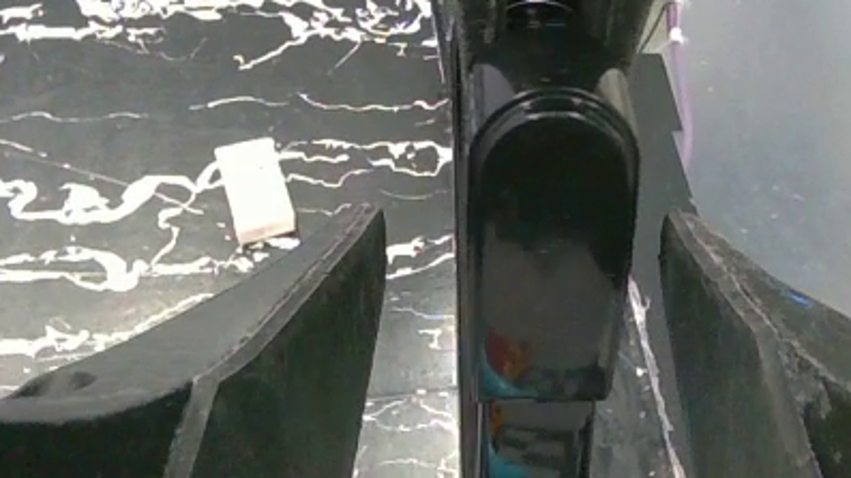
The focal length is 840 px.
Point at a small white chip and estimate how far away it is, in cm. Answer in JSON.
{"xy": [249, 166], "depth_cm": 45.0}
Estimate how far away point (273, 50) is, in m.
0.51
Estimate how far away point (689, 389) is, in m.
0.12
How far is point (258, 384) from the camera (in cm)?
8.1
